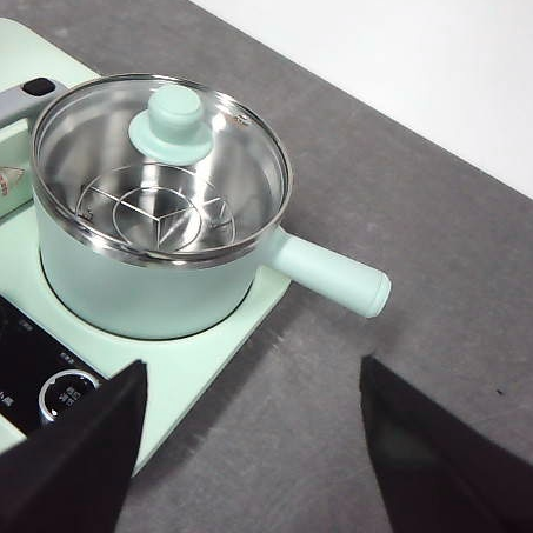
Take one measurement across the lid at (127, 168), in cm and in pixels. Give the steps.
Real size ≈ 15.3 cm
Opposite edges: (33, 162), (291, 179)
Size in the image = √((291 − 33)² + (179 − 162)²) = 259 px
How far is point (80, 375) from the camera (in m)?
0.298
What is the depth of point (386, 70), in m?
0.647
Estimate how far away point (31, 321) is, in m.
0.328
